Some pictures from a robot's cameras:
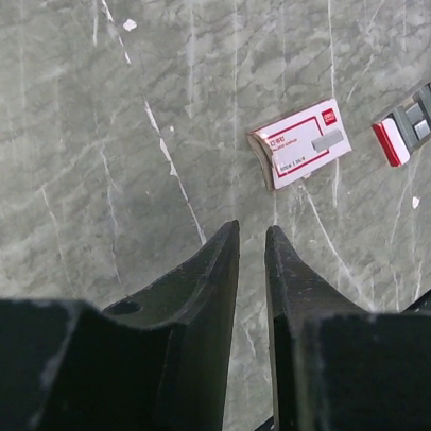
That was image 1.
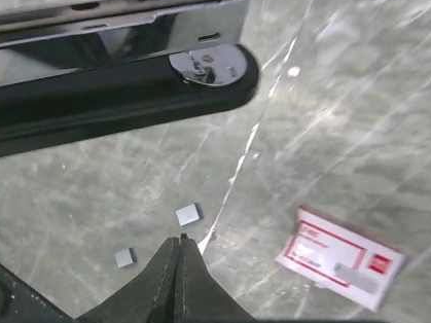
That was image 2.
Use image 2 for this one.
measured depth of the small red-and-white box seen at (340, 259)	24.8 centimetres
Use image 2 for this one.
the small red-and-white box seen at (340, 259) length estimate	6.3 centimetres
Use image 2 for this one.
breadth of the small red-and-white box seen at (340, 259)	3.9 centimetres
